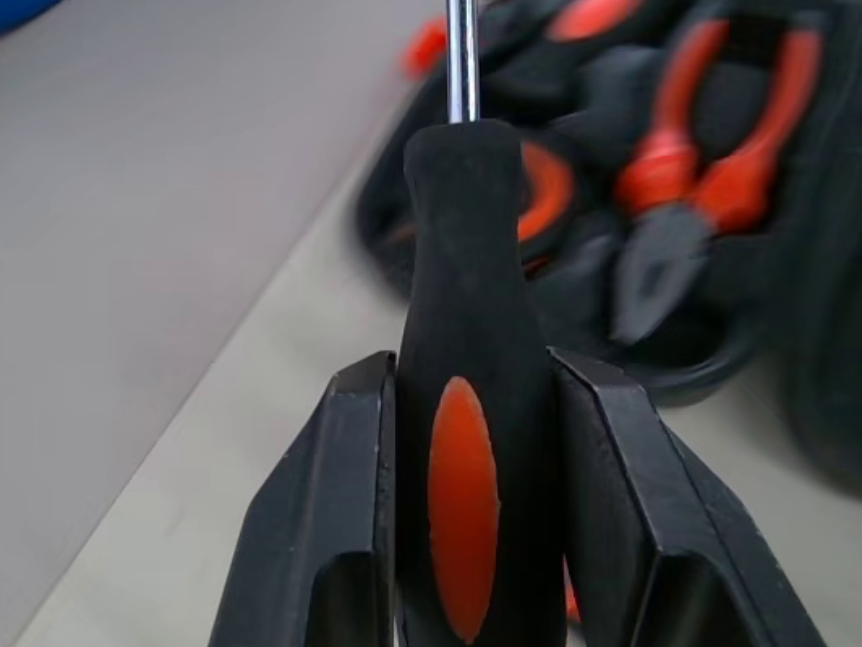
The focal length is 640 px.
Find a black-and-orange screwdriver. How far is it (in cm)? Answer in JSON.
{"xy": [469, 484], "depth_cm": 7.6}
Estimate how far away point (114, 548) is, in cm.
21.8
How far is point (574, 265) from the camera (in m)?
0.20
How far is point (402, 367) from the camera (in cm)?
8.6
